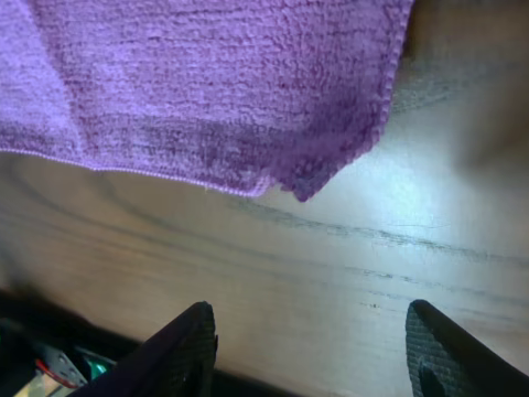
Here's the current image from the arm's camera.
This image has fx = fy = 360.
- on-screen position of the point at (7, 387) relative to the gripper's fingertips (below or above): below
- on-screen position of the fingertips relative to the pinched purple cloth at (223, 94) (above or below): below
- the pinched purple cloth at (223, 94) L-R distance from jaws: left by 3.0 centimeters
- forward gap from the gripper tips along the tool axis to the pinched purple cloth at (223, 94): 5.8 centimeters
